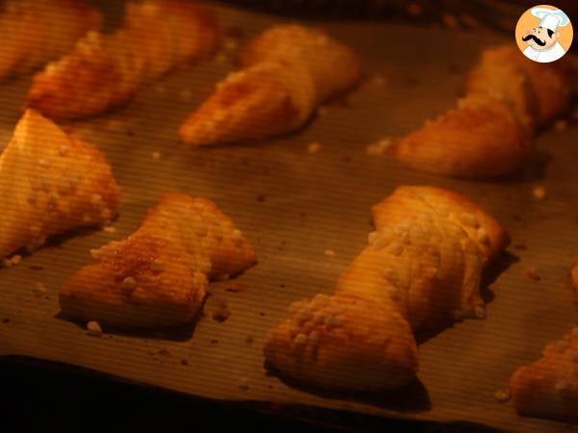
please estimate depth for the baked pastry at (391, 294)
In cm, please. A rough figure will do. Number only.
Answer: 52
